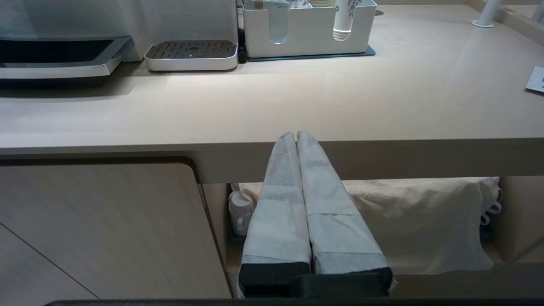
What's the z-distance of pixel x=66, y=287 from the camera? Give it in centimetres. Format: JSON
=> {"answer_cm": 77.1}
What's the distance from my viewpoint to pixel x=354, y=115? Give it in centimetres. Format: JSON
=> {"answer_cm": 47.1}
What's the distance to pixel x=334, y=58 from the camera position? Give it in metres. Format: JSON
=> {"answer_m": 0.628}
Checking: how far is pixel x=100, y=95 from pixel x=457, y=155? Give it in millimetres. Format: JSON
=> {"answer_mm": 639}
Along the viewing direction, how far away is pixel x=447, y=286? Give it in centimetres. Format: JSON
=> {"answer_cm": 88.8}
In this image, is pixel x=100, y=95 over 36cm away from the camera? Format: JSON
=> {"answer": true}
